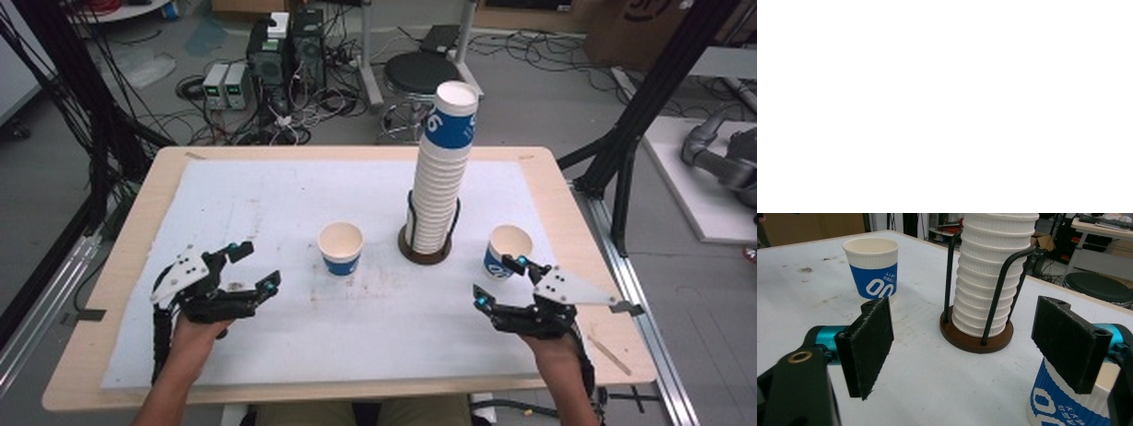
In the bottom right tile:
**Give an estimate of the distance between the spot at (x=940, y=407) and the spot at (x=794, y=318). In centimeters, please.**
I'd say 24.6cm.

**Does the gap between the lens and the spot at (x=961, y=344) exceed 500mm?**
no

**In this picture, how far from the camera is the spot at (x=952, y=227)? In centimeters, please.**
I'd say 288.1cm.

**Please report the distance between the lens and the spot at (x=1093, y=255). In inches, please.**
About 60.4in from the camera.

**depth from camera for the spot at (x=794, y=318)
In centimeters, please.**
28.7cm or so.

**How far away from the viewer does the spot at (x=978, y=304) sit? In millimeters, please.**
Approximately 236mm.

